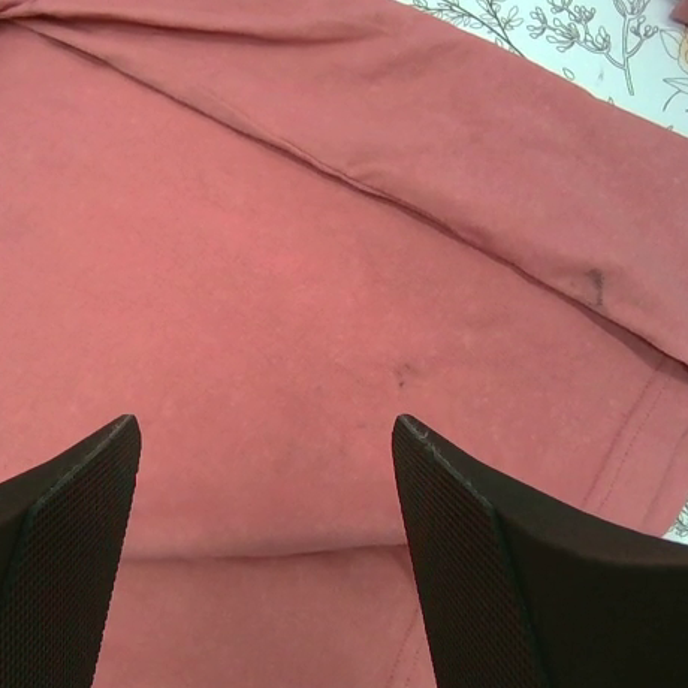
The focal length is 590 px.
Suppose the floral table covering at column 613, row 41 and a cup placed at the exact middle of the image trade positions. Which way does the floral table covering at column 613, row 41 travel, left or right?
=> Left
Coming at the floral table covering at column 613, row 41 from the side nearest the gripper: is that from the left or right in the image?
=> Left
